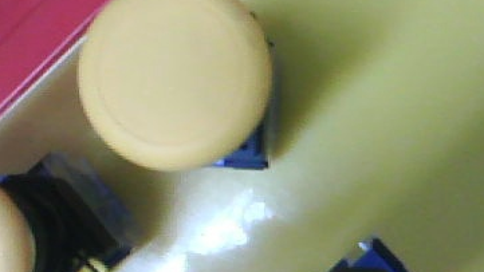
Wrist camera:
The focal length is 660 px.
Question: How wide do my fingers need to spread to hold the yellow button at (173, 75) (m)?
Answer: Around 0.038 meters.

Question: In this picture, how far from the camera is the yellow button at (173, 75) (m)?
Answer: Around 0.130 meters.

